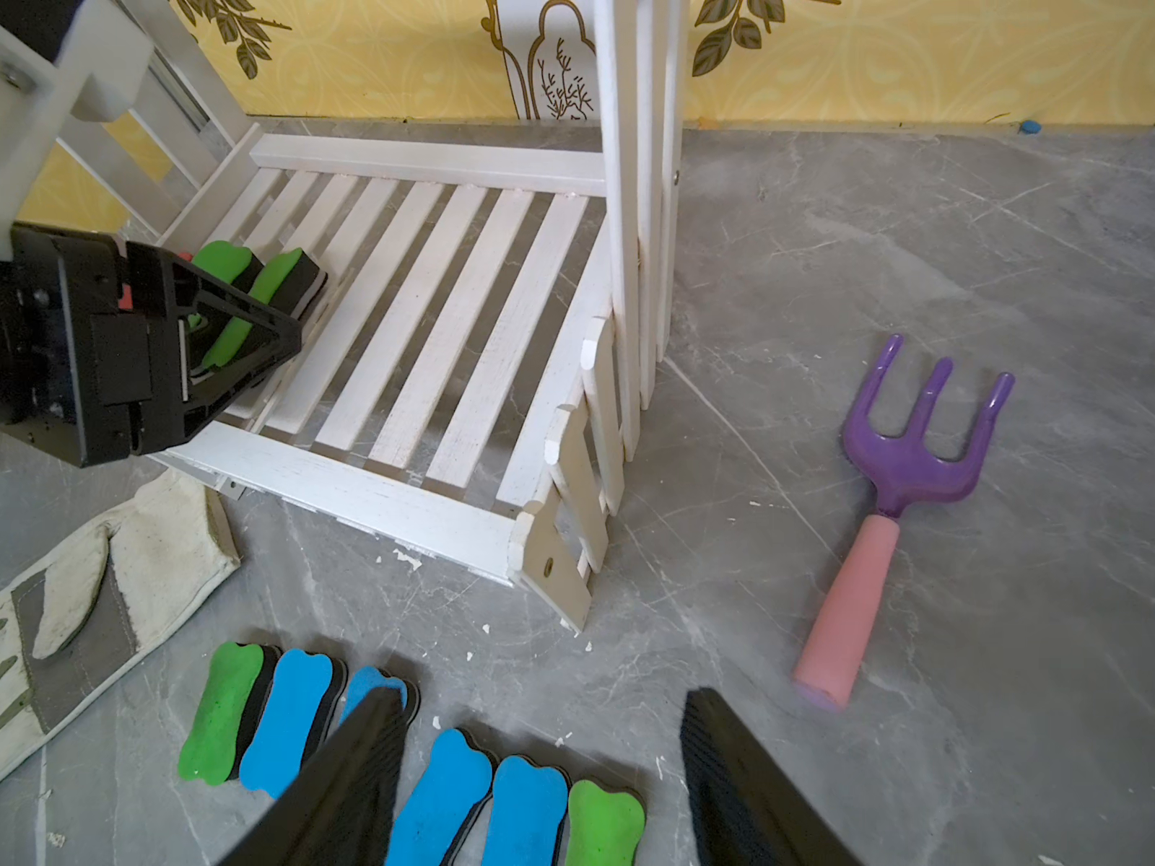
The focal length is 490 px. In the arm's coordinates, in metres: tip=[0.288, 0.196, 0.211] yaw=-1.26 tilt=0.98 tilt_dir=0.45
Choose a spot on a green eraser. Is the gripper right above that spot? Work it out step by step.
Green eraser: pixel (607, 816)
Spot straight below the gripper: (606, 721)
Offset right in the picture: about -0.001 m
Offset up in the picture: about -0.038 m
Picture right, in the arm's axes = (cos(yaw), sin(yaw)) = (cos(-1.26), sin(-1.26)) = (0.306, -0.952)
Picture up, in the arm's axes = (-sin(yaw), cos(yaw)) = (0.952, 0.306)
Move = offset right * picture right + offset up * picture up = -0.001 * (0.306, -0.952) + (-0.038) * (0.952, 0.306) = (-0.036, -0.011) m
New position = tip + move = (0.288, 0.196) + (-0.036, -0.011) = (0.252, 0.185) m
Length of the move = sqrt((-0.036)^2 + (-0.011)^2) = 0.038 m
Lined up (within 0.02 m)? 0.038 >= 0.02, so no
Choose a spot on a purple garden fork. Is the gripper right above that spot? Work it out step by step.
Purple garden fork: pixel (910, 476)
Spot straight below the gripper: (606, 721)
Offset right in the picture: about 0.186 m
Offset up in the picture: about 0.122 m
Picture right, in the arm's axes = (cos(yaw), sin(yaw)) = (cos(-1.26), sin(-1.26)) = (0.306, -0.952)
Picture up, in the arm's axes = (-sin(yaw), cos(yaw)) = (0.952, 0.306)
Move = offset right * picture right + offset up * picture up = 0.186 * (0.306, -0.952) + 0.122 * (0.952, 0.306) = (0.173, -0.140) m
New position = tip + move = (0.288, 0.196) + (0.173, -0.140) = (0.461, 0.056) m
Length of the move = sqrt(0.173^2 + (-0.140)^2) = 0.223 m
Lined up (within 0.02 m)? 0.223 >= 0.02, so no
